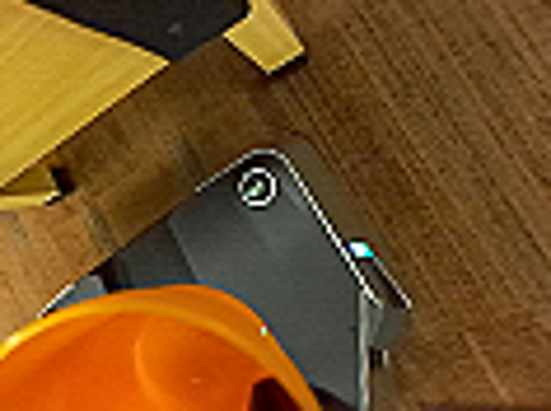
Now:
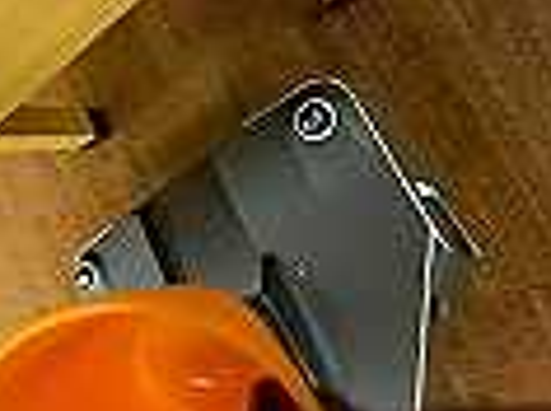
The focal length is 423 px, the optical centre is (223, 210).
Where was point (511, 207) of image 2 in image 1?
[442, 256]
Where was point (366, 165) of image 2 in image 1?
[304, 230]
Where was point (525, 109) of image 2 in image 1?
[446, 170]
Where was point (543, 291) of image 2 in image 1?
[476, 333]
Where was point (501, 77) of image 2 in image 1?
[424, 141]
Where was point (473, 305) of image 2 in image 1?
[417, 348]
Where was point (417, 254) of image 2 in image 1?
[352, 310]
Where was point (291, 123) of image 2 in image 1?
[236, 192]
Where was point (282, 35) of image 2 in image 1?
[232, 100]
